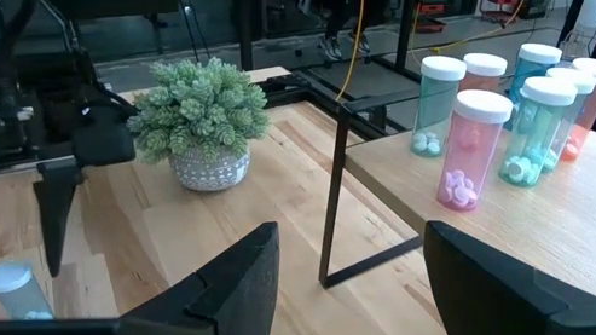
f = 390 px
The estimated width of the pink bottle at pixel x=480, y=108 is 2.2cm.
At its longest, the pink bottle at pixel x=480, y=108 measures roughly 6.4cm.
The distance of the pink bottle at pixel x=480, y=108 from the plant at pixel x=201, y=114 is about 28.6cm.
